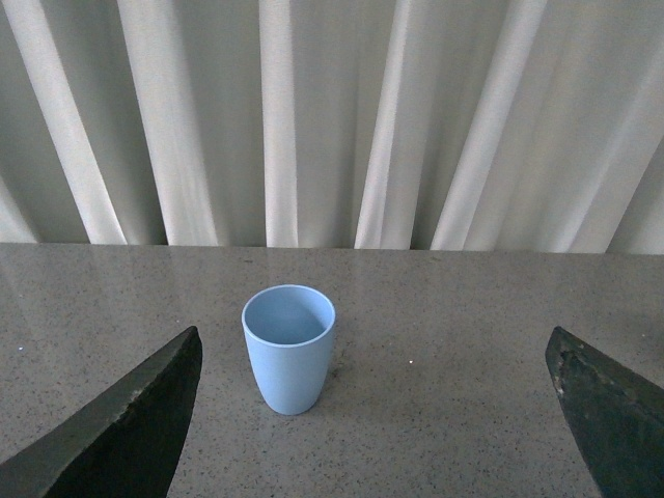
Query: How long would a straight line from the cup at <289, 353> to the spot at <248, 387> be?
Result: Roughly 12.0 cm.
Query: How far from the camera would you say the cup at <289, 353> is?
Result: About 31.7 cm from the camera.
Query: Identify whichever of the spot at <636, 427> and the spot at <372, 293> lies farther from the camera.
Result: It would be the spot at <372, 293>.
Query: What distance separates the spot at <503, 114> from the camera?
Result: It's roughly 50.9 cm from the lens.
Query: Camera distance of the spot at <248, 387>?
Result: That's 41.0 cm.
